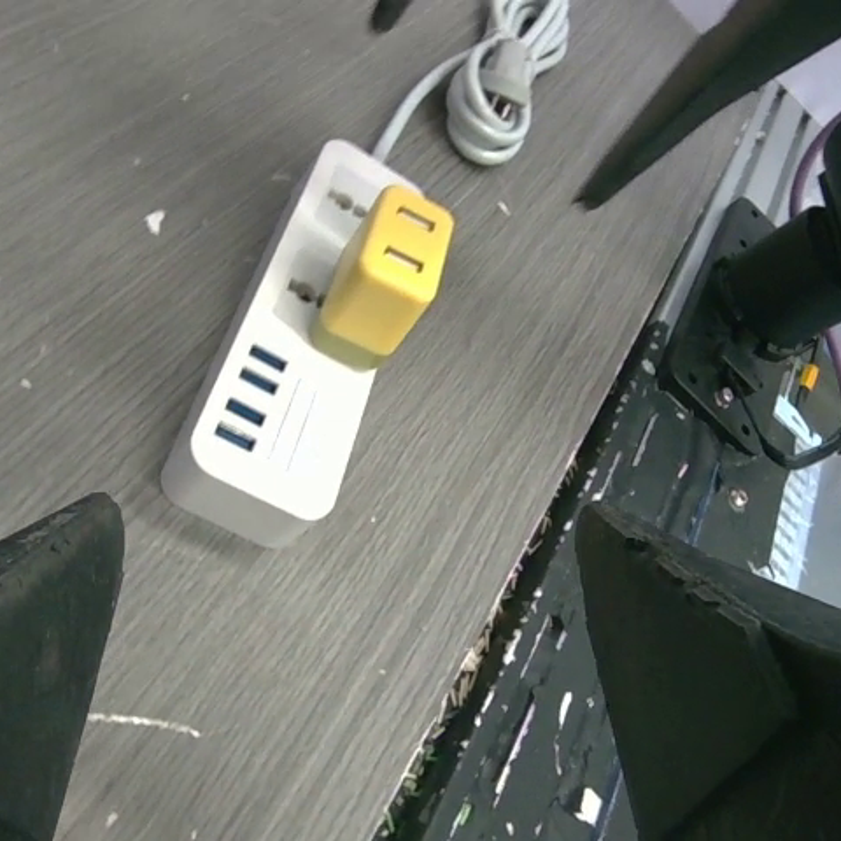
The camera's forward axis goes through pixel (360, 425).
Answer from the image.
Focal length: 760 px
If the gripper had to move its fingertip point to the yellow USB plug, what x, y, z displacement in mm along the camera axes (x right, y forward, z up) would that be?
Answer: (11, 70, 63)
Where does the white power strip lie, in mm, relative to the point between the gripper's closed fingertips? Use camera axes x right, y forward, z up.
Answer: (-29, 76, 6)
